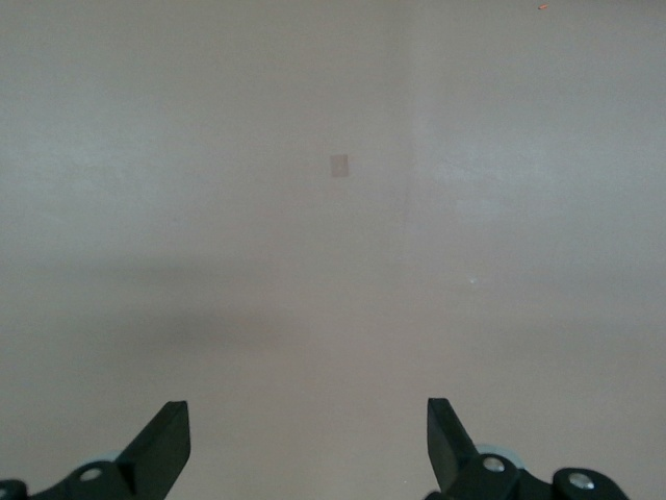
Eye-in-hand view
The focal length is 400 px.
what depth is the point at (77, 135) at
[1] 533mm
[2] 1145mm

[1]

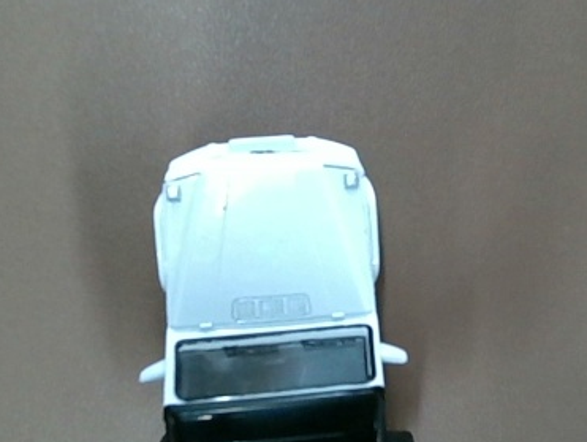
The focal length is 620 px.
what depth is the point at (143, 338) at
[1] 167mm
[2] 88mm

[1]

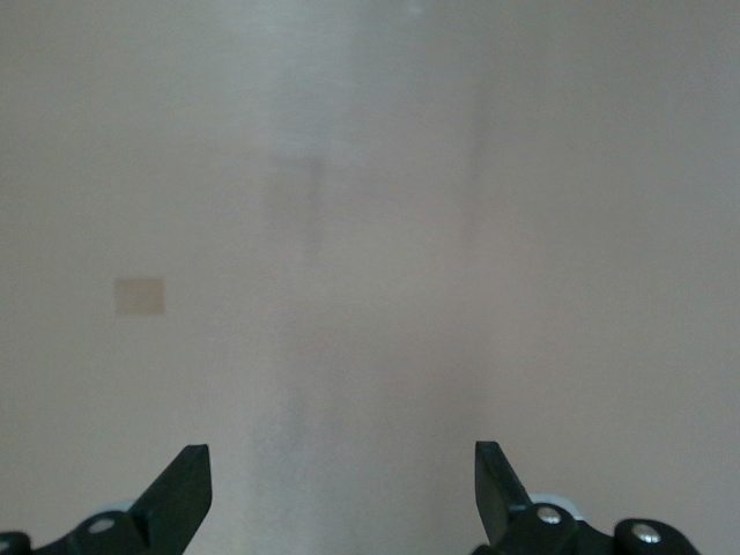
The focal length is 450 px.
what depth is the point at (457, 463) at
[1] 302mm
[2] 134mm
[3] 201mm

[1]

